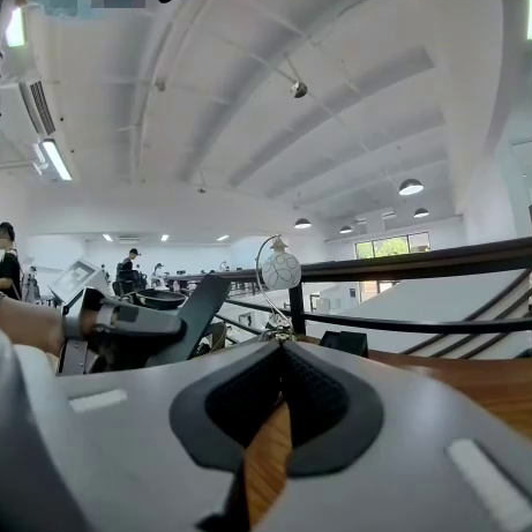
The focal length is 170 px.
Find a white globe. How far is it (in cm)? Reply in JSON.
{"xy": [282, 269], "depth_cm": 57.5}
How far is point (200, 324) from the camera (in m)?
0.193
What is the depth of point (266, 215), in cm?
630.9
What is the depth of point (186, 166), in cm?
412.0
